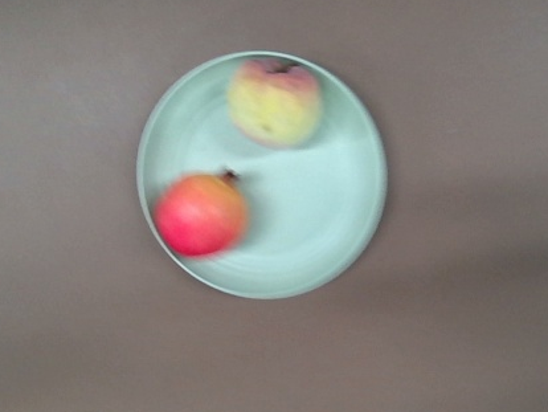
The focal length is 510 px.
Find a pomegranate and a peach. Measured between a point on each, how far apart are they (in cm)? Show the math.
Pomegranate: pixel (201, 215), depth: about 42.9 cm
Peach: pixel (275, 102), depth: about 41.3 cm
Gap in the image plane: about 10.9 cm
Depth gap = 42.9 - 41.3 = 1.6 cm
Distance = sqrt(gap in the image plane^2 + depth gap^2) = sqrt(10.9^2 + 1.6^2) = 11.0 cm
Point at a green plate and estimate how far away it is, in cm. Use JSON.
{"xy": [320, 194], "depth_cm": 49.6}
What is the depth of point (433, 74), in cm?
47.0
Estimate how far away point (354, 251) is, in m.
0.494
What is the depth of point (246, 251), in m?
0.511
